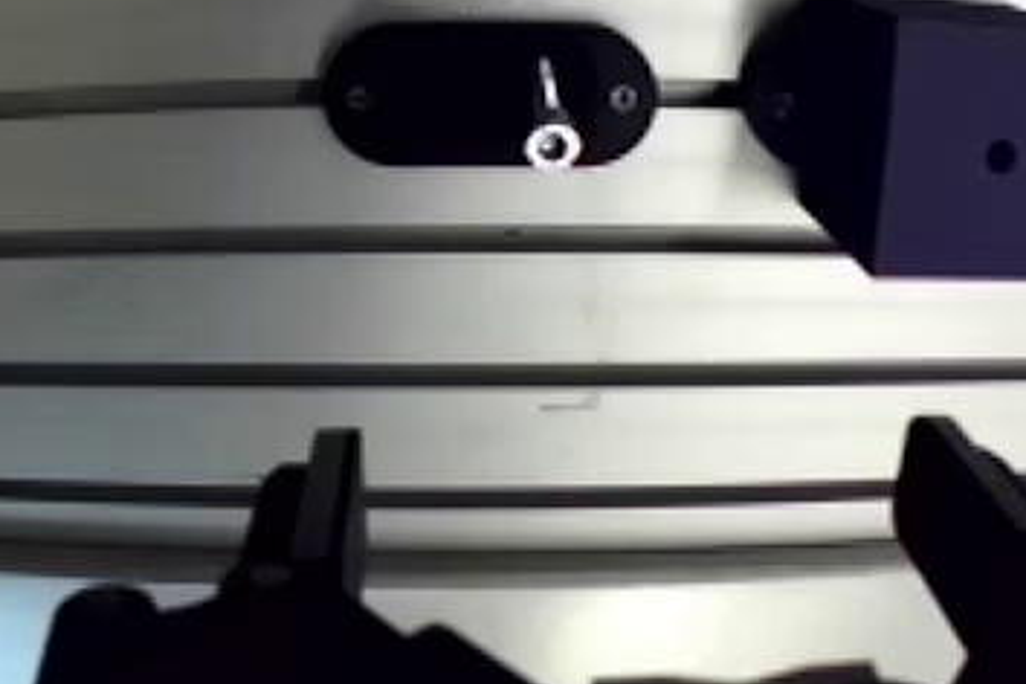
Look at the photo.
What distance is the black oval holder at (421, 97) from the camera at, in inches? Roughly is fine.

13 inches

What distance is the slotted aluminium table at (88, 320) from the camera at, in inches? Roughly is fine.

15 inches

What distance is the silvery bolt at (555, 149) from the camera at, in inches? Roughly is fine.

12 inches

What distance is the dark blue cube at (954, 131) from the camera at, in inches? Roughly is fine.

11 inches

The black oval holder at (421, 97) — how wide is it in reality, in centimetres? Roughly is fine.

5 centimetres

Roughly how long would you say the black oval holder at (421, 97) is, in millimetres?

107 millimetres

